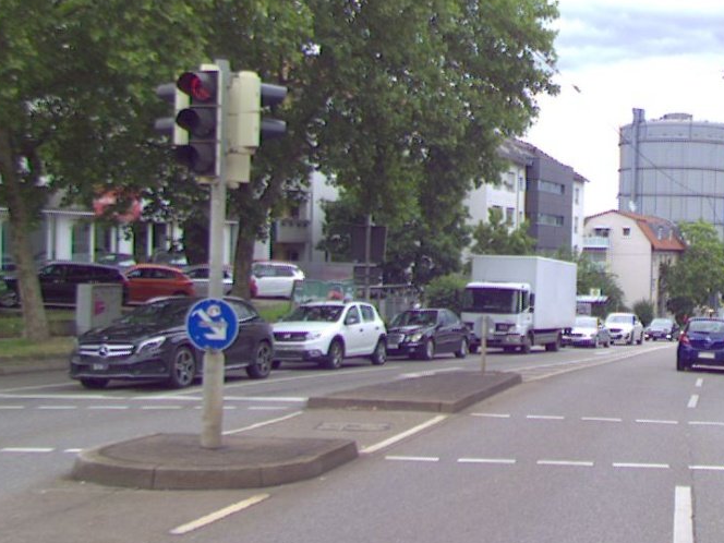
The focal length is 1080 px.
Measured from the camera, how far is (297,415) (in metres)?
13.4

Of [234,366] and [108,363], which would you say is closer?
[108,363]

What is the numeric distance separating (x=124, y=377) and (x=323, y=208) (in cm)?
4426

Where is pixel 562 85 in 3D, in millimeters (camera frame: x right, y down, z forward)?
(6457, -5744, 34125)

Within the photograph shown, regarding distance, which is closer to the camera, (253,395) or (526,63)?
(253,395)

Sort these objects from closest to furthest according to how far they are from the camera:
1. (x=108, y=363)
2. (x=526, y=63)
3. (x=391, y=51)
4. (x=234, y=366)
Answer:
(x=108, y=363), (x=234, y=366), (x=391, y=51), (x=526, y=63)

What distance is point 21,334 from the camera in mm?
26701

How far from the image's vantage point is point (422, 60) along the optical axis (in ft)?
101

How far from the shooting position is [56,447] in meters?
10.7

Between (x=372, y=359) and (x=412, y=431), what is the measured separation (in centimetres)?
1472

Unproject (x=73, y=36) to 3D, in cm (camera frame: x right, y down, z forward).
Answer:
(-565, -455, 2319)

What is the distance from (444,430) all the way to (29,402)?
6.79 m

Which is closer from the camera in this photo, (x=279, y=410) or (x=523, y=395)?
(x=279, y=410)

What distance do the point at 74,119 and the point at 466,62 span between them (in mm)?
13093

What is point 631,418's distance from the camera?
13374 mm

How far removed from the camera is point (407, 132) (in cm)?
3288

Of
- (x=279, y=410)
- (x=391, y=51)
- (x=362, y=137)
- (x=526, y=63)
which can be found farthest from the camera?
(x=362, y=137)

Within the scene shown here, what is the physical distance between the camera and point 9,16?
20.0 metres

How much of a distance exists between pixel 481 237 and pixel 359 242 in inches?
1245

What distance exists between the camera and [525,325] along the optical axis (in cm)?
3733

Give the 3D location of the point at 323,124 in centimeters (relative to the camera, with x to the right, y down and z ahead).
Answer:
(-93, -382, 2988)

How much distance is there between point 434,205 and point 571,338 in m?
12.5

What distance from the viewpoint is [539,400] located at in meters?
15.7
